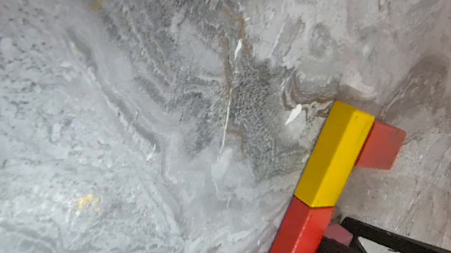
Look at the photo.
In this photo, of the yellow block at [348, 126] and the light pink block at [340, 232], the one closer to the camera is the yellow block.
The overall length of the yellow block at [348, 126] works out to 5.9 centimeters.
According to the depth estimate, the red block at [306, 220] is 22.4 centimeters from the camera.
